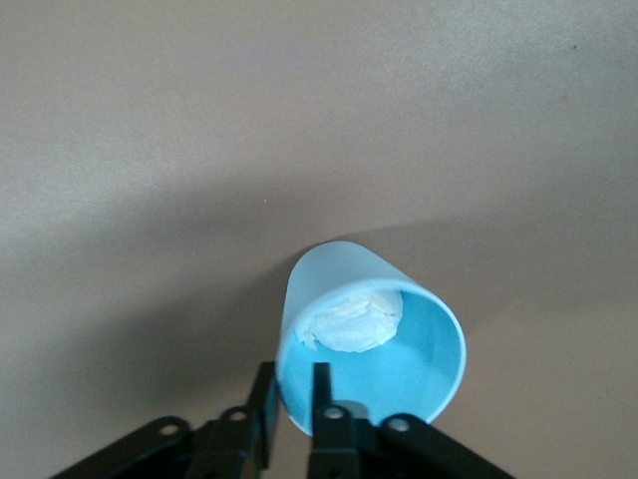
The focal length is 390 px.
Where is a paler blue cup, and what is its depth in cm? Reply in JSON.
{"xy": [411, 374], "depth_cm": 16.9}
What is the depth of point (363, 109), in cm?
20.4
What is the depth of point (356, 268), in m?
0.163
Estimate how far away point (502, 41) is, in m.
0.191
